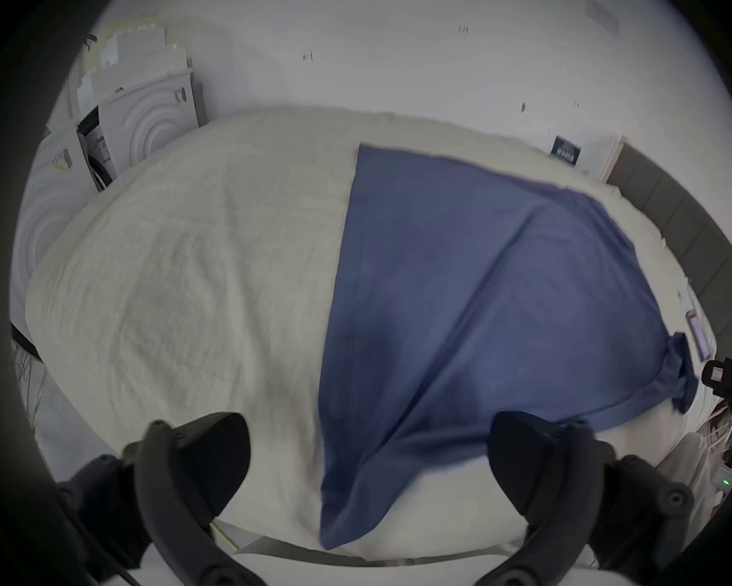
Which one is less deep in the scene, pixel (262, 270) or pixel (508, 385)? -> pixel (508, 385)
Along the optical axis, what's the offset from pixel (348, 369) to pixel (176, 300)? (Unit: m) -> 0.028
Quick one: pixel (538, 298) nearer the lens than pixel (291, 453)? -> no
